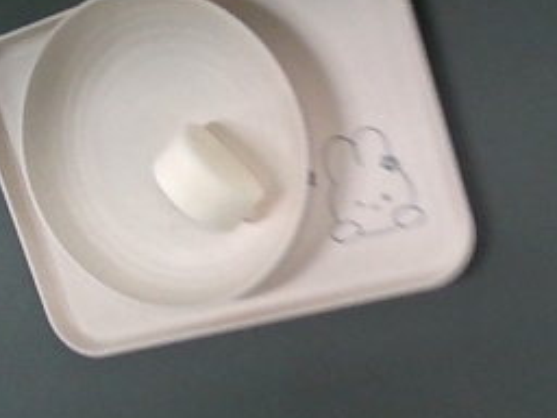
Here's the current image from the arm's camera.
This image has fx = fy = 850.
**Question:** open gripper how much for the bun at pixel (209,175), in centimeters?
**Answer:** Around 6.5 cm, I'd say.

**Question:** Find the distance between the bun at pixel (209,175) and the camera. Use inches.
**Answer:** The bun at pixel (209,175) sits about 19.2 in away.

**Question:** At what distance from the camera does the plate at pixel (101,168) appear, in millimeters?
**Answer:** Somewhere near 538 mm.

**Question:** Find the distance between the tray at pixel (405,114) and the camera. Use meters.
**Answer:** The camera is 0.476 m from the tray at pixel (405,114).

